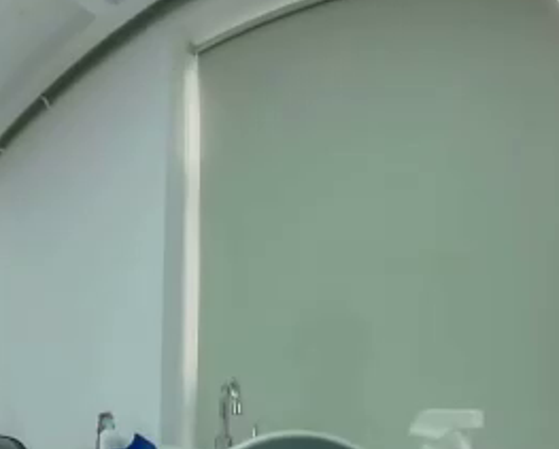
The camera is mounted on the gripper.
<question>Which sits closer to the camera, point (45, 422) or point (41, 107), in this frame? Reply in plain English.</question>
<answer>The nearer to the camera, of point (45, 422) and point (41, 107), is point (45, 422).</answer>
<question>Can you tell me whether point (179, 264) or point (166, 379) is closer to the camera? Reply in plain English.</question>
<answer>Of point (179, 264) and point (166, 379), the one in front from the camera's view is point (166, 379).</answer>
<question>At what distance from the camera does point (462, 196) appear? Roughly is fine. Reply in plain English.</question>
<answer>From the viewpoint of this photo, point (462, 196) is 0.96 m away.</answer>
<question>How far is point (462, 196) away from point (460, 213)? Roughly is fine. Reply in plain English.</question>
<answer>Point (460, 213) lies at a distance from point (462, 196) of about 0.05 m.</answer>
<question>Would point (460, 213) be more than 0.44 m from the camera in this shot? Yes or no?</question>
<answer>Yes</answer>
